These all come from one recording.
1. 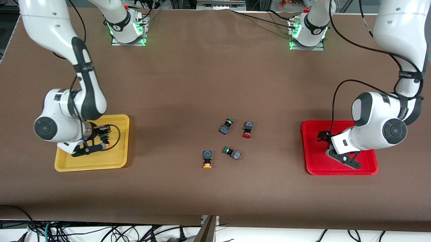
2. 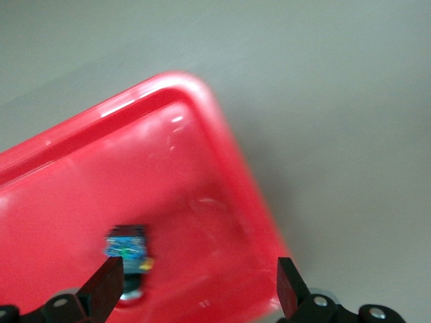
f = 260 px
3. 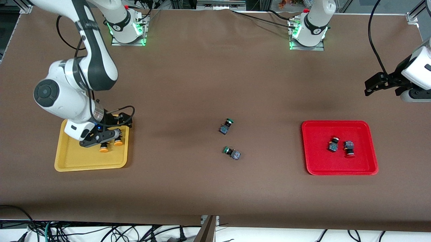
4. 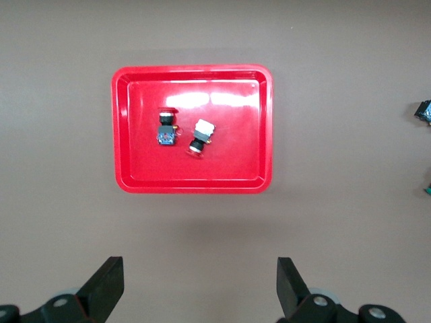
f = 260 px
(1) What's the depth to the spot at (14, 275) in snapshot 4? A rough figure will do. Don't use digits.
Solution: twenty-five inches
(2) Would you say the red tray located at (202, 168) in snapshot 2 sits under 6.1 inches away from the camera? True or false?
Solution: false
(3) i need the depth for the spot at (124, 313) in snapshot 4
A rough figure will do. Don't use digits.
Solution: twenty-five inches
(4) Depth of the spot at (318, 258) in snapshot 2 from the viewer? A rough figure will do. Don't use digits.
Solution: twelve inches
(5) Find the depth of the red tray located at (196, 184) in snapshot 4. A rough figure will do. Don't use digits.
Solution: twenty-two inches
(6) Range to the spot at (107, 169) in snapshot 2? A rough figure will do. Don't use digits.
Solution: ten inches
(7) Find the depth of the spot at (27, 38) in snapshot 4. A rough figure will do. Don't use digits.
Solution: twenty-two inches
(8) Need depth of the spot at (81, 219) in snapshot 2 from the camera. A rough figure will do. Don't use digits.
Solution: eleven inches
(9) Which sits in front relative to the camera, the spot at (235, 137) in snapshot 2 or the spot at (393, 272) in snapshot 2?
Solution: the spot at (235, 137) in snapshot 2
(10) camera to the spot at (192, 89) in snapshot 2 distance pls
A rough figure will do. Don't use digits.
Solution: nine inches
